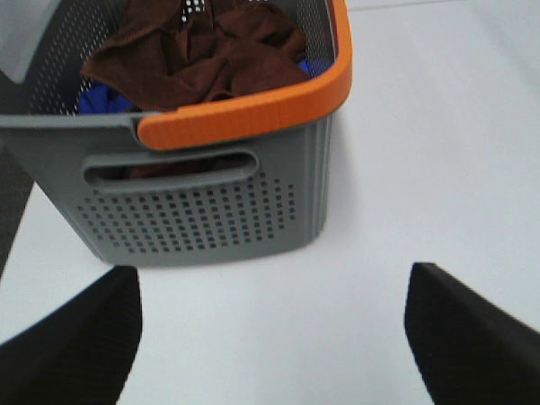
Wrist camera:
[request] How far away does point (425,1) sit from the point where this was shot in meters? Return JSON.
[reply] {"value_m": 0.695}
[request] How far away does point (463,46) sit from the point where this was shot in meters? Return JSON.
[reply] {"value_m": 0.613}
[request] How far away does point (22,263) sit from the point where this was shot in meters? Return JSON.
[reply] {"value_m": 0.443}
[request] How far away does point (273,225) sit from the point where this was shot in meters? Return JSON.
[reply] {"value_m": 0.384}
